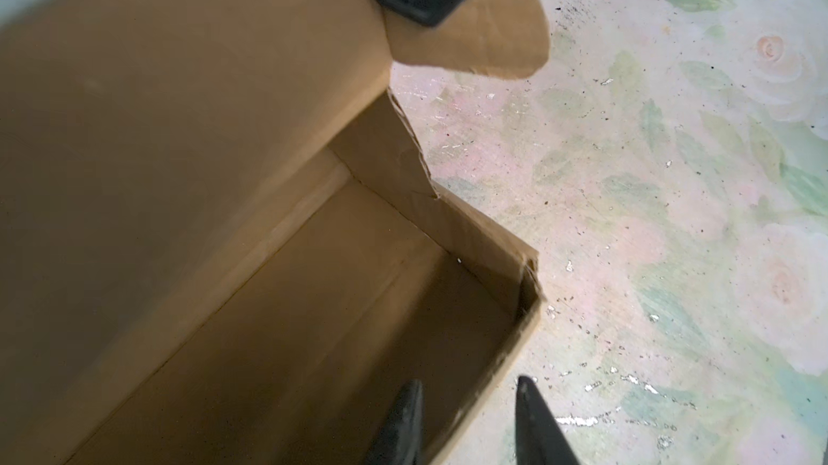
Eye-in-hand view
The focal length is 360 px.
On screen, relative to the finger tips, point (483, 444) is lower.
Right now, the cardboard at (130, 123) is 8.9 cm from the gripper tips.
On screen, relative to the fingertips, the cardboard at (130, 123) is higher.
